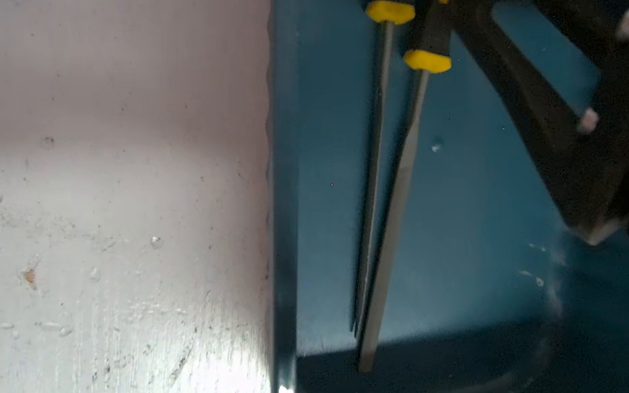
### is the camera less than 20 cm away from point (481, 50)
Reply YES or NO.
YES.

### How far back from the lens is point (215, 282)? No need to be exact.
Somewhere near 17 cm.

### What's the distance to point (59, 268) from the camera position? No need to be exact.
Its depth is about 15 cm.

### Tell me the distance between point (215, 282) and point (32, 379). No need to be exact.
Approximately 7 cm.

